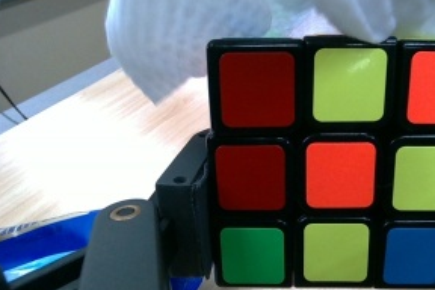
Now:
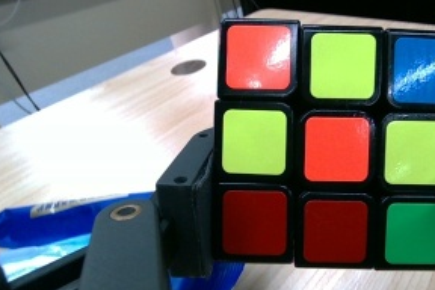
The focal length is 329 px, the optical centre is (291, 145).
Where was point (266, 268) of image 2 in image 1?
hidden
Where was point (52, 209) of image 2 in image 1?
[14, 232]
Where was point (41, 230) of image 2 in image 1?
[5, 254]
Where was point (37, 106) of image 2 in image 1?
[24, 116]
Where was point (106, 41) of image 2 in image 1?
[90, 46]
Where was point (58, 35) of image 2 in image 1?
[40, 43]
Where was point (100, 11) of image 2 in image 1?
[81, 15]
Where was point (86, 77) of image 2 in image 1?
[74, 84]
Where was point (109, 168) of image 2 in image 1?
[83, 181]
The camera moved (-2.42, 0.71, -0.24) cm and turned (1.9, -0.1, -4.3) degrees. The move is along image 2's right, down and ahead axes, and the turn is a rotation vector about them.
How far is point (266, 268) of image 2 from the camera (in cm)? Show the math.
Same point in image 1: hidden, so can't triangulate
Estimated depth ≈ 19.1 cm
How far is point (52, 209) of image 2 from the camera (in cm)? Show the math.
Same point in image 1: (14, 232)
Lens distortion: small
Without the rotation = (14, 232) rotated by (-1.9, 0.1, 4.3) degrees = (6, 222)
Shift in x = 6 - 52 = -46 px
Pixels from centre = 6 - 291 = -285 px
Depth = (focal length · move right - pixels from centre · move ahead) / shift = (329 · (-2.42) - (-285) · (-0.24)) / (-46) = (-796.18 - 68.4) / (-46) = -864.58 / (-46) = 18.8 cm
